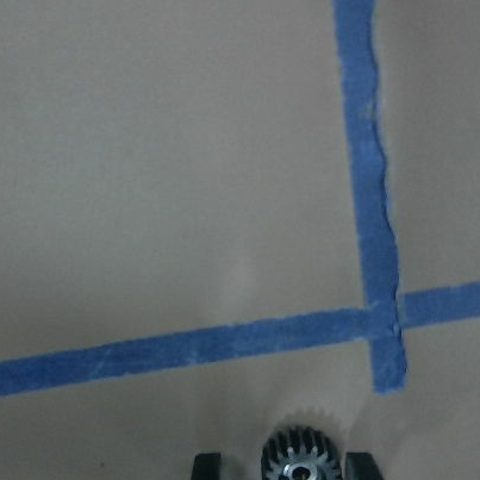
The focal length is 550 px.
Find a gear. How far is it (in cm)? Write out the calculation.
Pixel: (301, 475)
Endpoints: (263, 475), (339, 465)
Span in pixels = √((339 − 263)² + (475 − 465)²) = 77 px
Actual span ≈ 2.2 cm
Depth = focal length × actual span ÷ span in pixels = 550 × 2.2 ÷ 77 = 15.7 cm
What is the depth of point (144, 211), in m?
0.139
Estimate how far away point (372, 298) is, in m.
0.146
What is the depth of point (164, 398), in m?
0.153
